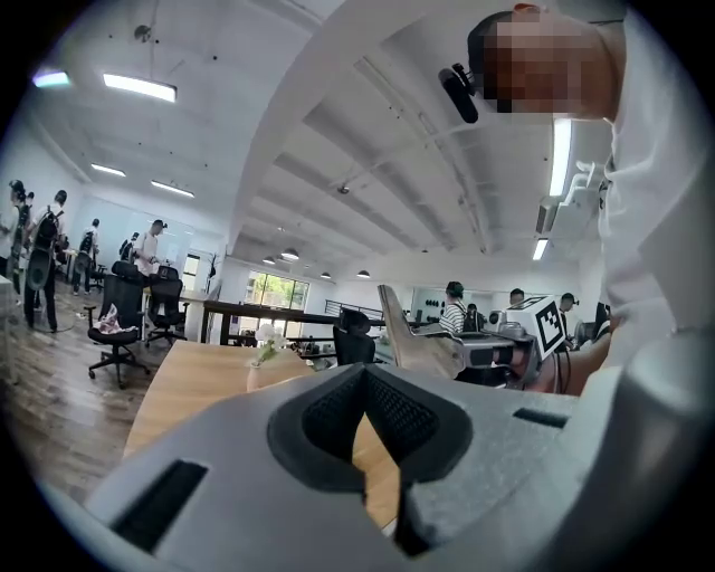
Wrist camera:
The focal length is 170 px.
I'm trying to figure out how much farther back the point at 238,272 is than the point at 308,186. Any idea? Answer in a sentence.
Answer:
Depth-wise, the point at 238,272 exceeds the point at 308,186 by 2.58 meters.
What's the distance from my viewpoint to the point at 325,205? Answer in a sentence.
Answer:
The depth at the point at 325,205 is 4.46 meters.
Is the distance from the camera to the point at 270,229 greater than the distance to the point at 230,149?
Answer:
Yes.
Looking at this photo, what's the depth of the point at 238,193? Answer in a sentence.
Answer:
The point at 238,193 lies at roughly 1.58 meters from the camera.
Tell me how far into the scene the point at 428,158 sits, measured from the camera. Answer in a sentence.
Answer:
The depth at the point at 428,158 is 2.32 meters.
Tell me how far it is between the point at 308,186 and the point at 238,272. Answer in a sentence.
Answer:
Taking depth into account, the point at 308,186 and the point at 238,272 are 5.03 meters apart.
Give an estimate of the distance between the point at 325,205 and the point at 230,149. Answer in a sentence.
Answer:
The segment joining the point at 325,205 and the point at 230,149 has a length of 2.71 meters.
